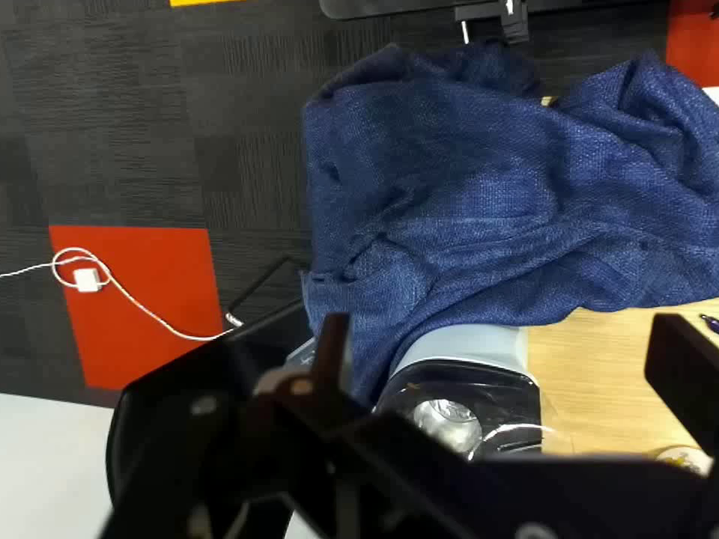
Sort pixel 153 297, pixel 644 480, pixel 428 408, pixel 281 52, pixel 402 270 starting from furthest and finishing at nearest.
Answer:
pixel 153 297 → pixel 281 52 → pixel 402 270 → pixel 428 408 → pixel 644 480

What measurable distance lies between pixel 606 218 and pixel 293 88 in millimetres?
946

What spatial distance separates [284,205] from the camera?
1411mm

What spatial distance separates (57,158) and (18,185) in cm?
18.1

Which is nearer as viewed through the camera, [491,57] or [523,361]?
[523,361]

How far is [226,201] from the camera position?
1.464 metres

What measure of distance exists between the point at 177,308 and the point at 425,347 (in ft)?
4.064

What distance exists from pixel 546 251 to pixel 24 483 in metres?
1.648

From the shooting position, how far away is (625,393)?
2.142 feet

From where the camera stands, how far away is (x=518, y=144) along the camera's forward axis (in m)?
0.561

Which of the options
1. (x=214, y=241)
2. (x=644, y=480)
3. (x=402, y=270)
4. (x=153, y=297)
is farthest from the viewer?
(x=153, y=297)

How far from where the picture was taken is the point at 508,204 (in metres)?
0.569

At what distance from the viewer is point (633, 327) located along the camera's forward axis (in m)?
0.626

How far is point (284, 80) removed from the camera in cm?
131.2

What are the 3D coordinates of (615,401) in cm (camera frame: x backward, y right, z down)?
(-66.0, 31.6, 16.4)

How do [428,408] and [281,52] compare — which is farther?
[281,52]

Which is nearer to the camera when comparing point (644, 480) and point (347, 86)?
point (644, 480)

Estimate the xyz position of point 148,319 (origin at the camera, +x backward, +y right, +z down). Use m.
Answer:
(-1.671, -0.622, 0.148)

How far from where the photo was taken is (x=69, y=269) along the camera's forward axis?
1716 mm

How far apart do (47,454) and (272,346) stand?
106.7cm

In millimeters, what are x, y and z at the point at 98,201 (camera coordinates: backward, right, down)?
(-1600, -732, -193)

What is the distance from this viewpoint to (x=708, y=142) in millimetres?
515

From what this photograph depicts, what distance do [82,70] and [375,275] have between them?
125.3 centimetres
